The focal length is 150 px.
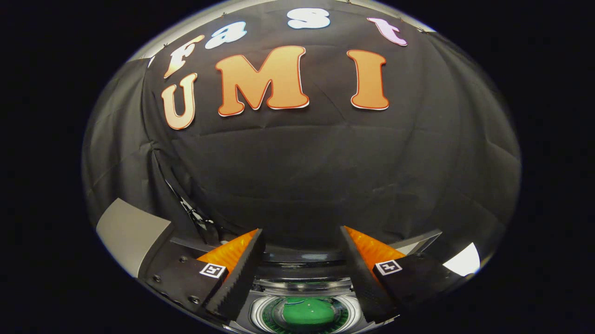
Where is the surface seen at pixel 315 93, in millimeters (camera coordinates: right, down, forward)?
(53, -338, 487)

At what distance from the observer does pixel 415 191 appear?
66.1cm

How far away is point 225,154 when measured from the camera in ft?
2.144

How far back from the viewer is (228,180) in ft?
2.447

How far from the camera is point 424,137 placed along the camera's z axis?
1.733ft

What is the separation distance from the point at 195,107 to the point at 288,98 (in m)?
0.466

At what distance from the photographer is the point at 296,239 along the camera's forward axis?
93.0 cm

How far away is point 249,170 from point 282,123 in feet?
0.958

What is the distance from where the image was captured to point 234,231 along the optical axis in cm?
109.1

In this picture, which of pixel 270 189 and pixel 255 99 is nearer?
pixel 255 99

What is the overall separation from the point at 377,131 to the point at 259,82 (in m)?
0.517

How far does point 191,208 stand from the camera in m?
0.957

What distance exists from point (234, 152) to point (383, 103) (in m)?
0.685

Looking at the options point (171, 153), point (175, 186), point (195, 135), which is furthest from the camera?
point (175, 186)

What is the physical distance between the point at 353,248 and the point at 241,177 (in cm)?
70.0

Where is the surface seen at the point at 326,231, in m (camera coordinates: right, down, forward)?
(0.149, 0.403, 0.847)

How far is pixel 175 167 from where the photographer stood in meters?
0.803

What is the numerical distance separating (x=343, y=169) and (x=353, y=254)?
1.844 feet

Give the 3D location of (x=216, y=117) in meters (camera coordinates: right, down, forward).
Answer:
(-0.375, -0.286, 0.554)

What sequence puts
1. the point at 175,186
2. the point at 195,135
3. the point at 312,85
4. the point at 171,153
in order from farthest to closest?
the point at 175,186, the point at 171,153, the point at 195,135, the point at 312,85

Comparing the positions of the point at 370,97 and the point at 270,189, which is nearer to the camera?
the point at 370,97

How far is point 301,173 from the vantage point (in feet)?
2.159

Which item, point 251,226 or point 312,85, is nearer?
point 312,85
